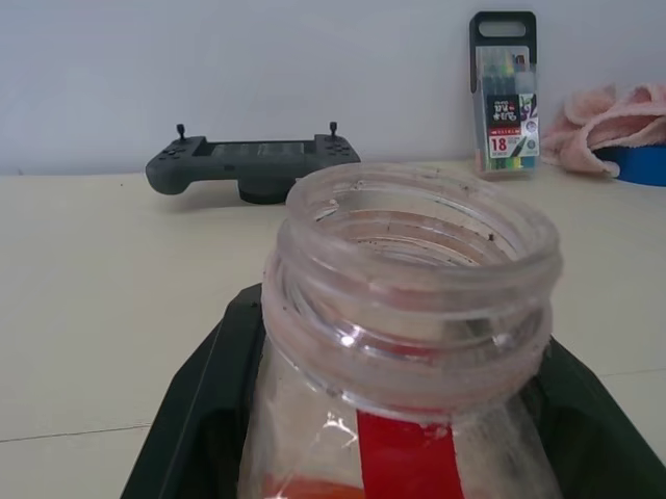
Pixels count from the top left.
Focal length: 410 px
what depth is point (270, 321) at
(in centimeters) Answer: 7.0 cm
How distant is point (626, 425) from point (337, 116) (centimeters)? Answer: 50.7 cm
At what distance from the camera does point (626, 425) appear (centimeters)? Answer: 6.3 cm
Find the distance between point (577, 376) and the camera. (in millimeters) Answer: 69 mm
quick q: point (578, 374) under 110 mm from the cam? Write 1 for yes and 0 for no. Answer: 1
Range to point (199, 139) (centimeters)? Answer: 43.4 cm
